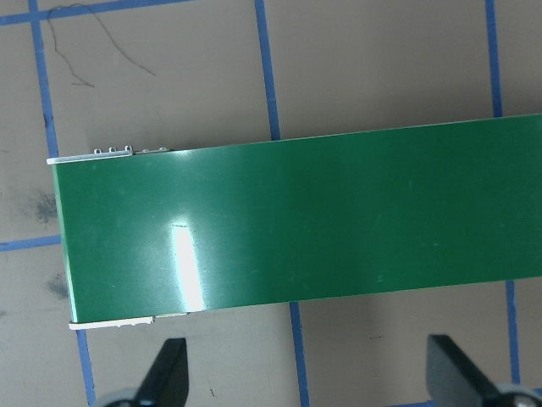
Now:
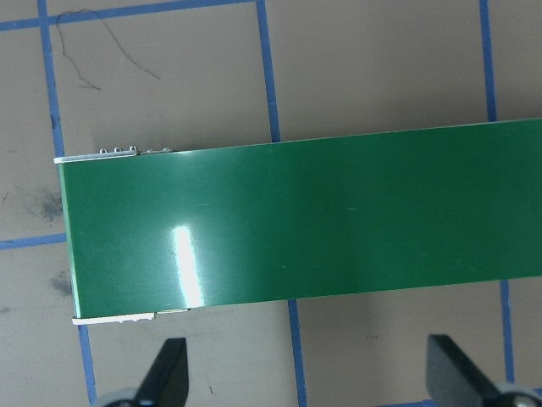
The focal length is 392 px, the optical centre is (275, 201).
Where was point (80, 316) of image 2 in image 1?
[77, 321]
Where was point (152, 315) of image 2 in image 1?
[150, 318]
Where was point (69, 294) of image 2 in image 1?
[66, 297]
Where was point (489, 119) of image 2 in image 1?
[494, 113]
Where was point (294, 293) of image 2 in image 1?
[296, 295]
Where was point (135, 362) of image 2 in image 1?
[134, 365]
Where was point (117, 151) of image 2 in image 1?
[112, 151]
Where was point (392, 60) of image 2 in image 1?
[395, 54]
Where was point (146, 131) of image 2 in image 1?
[142, 129]
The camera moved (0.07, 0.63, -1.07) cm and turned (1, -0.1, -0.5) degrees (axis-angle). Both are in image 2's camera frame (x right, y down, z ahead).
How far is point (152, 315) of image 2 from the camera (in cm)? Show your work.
In image 1: (150, 318)
Lens distortion: small
Without the rotation = (150, 318) rotated by (-1, 0.1, 0.5) degrees = (149, 324)
Parallax in y = 324 - 315 = 9 px, too small to triangulate
Estimated depth ≈ 37.8 cm
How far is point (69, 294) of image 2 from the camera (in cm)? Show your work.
In image 1: (66, 297)
Lens distortion: small
Without the rotation = (66, 297) rotated by (-1, 0.1, 0.5) degrees = (65, 302)
Parallax in y = 302 - 294 = 8 px, too small to triangulate
Estimated depth ≈ 44.7 cm
